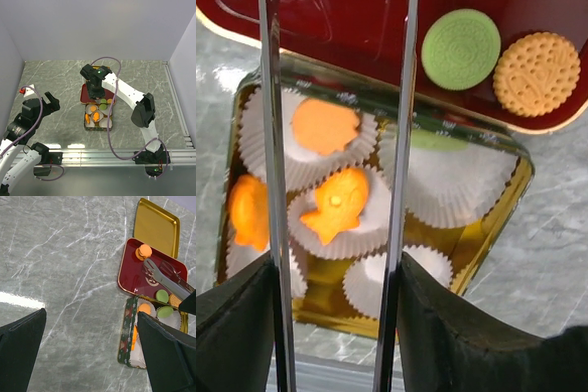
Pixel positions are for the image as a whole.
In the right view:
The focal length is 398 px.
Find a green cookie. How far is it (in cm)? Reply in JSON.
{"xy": [461, 48], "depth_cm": 22.6}
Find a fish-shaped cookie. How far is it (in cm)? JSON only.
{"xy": [337, 205], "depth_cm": 27.1}
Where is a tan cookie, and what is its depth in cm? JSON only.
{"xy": [535, 74], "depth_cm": 22.9}
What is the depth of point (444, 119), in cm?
22.0
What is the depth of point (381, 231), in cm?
28.9
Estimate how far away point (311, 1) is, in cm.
22.4
